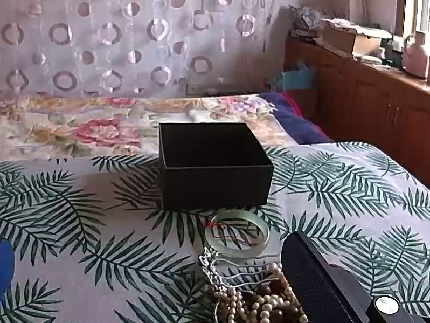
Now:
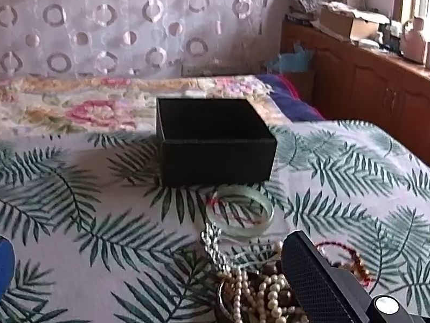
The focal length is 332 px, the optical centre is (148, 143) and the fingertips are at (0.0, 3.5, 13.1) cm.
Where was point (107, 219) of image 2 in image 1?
[111, 241]
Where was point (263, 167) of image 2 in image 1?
[260, 191]
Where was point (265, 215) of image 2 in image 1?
[262, 238]
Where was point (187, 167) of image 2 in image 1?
[188, 192]
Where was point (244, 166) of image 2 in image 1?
[243, 191]
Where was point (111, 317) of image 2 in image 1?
out of view
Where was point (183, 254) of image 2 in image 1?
[182, 275]
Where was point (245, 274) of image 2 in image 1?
[240, 294]
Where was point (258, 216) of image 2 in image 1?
[255, 238]
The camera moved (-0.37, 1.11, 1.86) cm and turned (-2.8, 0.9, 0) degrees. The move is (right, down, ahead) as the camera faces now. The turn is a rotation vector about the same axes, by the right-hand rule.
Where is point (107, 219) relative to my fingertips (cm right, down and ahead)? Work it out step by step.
Same point in image 1: (111, 241)
Lens distortion: small
With the camera's turn undone = (111, 241) rotated by (2.8, -0.9, 0) degrees = (106, 224)
Disparity in y = 224 - 219 = 5 px, too small to triangulate
Estimated depth ≈ 32.1 cm
Right of the camera ≈ -4.0 cm
Down from the camera ≈ 7.5 cm
Offset = (right, down, depth) - fingertips = (-4.0, 7.5, 32.1) - (0.0, 3.5, 13.1) = (-4.0, 4.0, 19.0) cm
Would closing now pinch that exact spot? no
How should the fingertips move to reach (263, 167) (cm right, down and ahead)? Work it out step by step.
Same point in image 1: (260, 191)
Lens distortion: small
With the camera's turn undone = (260, 191) rotated by (2.8, -0.9, 0) degrees = (254, 174)
Disparity in x = 254 - 263 = -9 px, too small to triangulate
Estimated depth ≈ 35.7 cm
Right of the camera ≈ 12.9 cm
Down from the camera ≈ 2.7 cm
Offset = (right, down, depth) - fingertips = (12.9, 2.7, 35.7) - (0.0, 3.5, 13.1) = (12.9, -0.8, 22.6) cm
Would closing now pinch that exact spot? no
